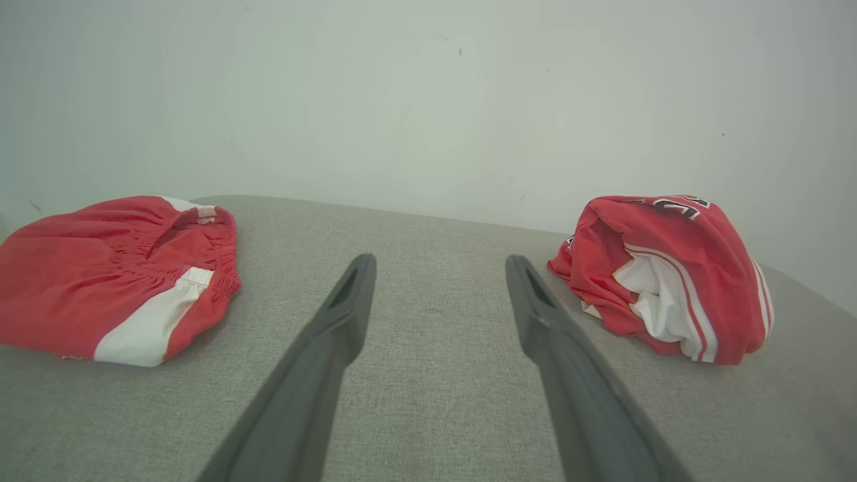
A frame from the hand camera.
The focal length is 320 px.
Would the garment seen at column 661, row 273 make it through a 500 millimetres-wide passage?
Yes

